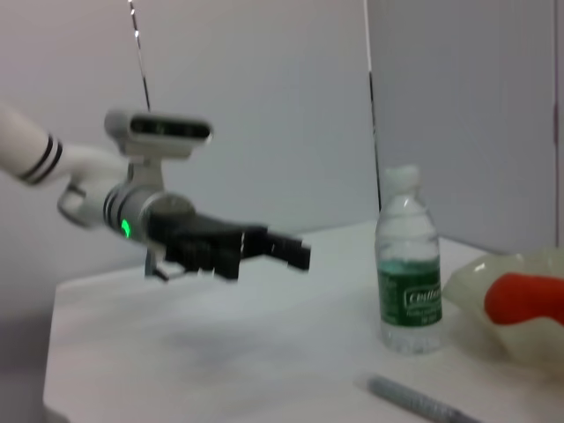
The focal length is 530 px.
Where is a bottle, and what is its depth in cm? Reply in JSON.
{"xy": [407, 274], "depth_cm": 48.7}
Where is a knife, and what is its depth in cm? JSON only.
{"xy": [414, 401], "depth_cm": 41.3}
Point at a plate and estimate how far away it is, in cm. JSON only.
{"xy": [480, 285], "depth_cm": 56.1}
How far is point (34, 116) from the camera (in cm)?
83.3
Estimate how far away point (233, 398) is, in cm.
46.2
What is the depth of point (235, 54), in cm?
91.0
